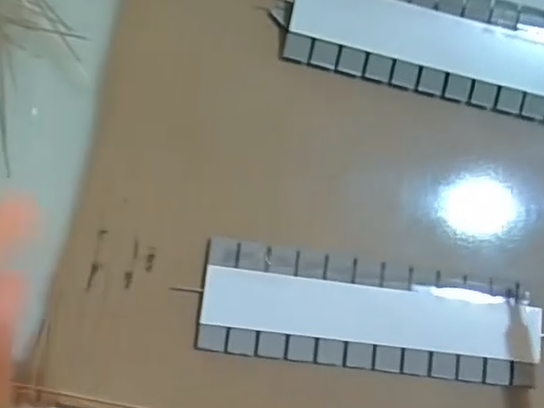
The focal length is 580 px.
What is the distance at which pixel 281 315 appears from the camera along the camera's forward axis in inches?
8.03

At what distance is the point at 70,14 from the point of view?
211 mm

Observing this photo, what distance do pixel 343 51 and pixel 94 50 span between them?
0.302 ft

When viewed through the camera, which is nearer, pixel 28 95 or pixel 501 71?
pixel 28 95

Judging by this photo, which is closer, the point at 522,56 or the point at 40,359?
the point at 40,359

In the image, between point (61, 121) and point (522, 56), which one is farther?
point (522, 56)

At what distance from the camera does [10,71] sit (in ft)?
0.67

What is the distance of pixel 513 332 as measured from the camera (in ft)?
0.71

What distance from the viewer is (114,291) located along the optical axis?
0.20m

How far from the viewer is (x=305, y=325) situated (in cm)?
20.5

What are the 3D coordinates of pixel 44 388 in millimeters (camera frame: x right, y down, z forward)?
(-78, 63, 189)

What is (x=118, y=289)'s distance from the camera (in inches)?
7.81

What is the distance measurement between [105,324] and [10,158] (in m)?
0.07

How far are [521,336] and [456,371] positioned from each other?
0.093 ft

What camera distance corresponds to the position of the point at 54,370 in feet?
0.63

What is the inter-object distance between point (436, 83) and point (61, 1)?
14.3 centimetres

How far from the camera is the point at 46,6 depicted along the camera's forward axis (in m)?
0.21

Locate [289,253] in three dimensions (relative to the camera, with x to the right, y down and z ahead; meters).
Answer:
(0.006, 0.018, 0.209)

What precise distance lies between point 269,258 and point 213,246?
0.81 inches

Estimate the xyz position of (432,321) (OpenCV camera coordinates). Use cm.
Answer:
(5.9, 4.4, 21.3)

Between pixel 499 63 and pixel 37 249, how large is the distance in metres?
0.19
